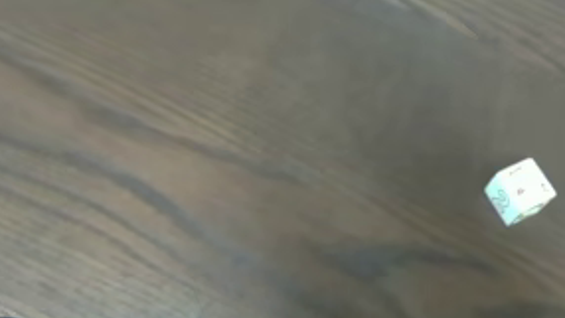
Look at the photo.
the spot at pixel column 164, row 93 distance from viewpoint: 468 mm
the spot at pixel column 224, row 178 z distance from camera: 440 mm
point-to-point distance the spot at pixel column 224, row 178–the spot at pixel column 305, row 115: 76 mm
